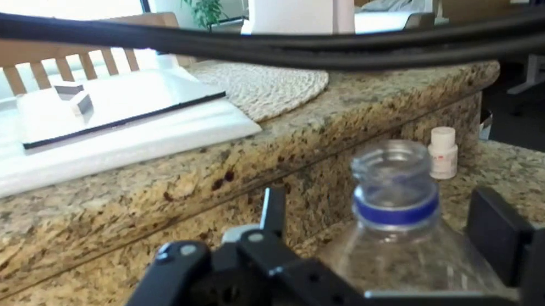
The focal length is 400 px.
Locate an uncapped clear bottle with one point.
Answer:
(399, 219)

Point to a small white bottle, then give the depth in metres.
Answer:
[443,161], 0.461 metres

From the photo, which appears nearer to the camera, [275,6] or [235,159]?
[235,159]

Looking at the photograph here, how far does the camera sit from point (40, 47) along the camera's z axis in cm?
82.3

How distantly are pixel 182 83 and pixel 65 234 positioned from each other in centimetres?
31.1

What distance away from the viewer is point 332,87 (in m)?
0.474

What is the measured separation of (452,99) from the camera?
18.49 inches

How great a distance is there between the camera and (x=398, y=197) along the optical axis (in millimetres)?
173

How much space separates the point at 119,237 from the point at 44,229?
0.044 meters

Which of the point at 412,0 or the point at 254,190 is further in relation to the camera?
the point at 412,0

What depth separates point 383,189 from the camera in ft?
0.573

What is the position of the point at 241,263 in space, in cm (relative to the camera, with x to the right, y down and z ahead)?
(-0.9, 3.2, 11.5)

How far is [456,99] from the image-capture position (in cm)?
47.4

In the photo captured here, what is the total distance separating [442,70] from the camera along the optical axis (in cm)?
47.8

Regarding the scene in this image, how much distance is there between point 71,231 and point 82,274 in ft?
0.125

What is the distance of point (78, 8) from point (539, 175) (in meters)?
4.060

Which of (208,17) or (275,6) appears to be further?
(208,17)

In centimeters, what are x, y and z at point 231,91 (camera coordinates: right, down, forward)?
(-5.0, -7.6, 50.9)

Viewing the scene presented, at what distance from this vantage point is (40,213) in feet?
0.905
